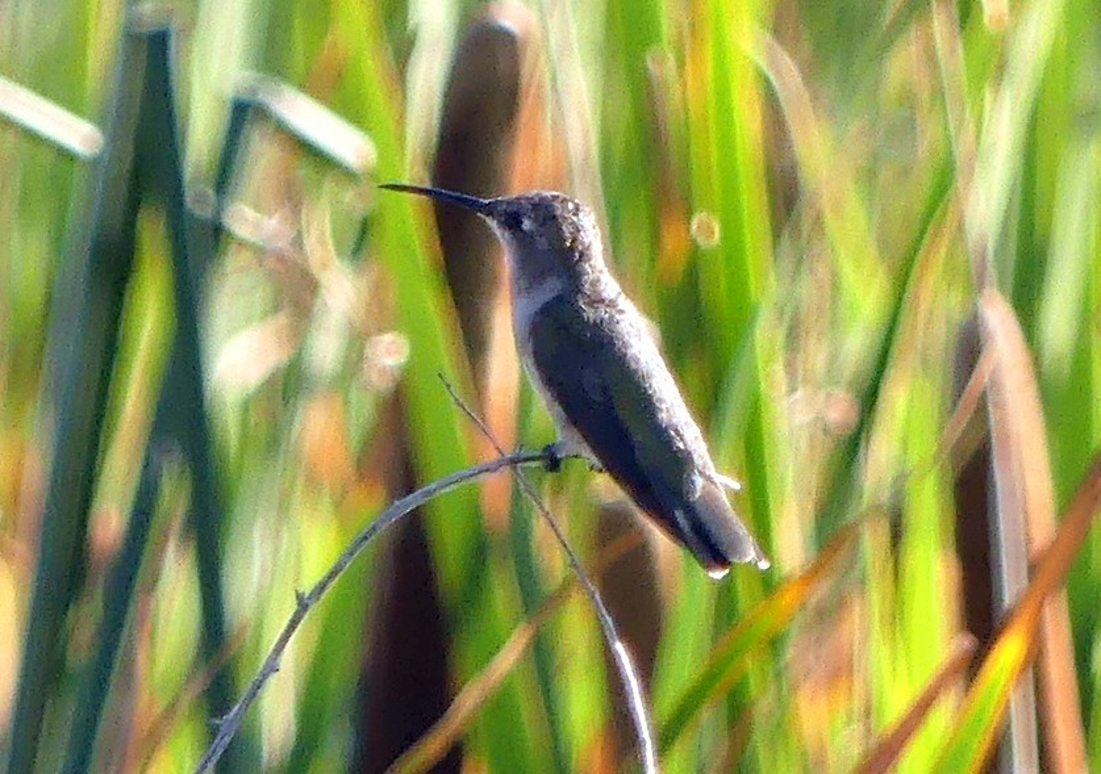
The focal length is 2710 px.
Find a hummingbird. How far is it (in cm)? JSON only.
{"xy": [607, 372], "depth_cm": 53.0}
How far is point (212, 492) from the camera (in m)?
0.395
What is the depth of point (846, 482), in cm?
44.8
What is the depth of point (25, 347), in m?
0.488
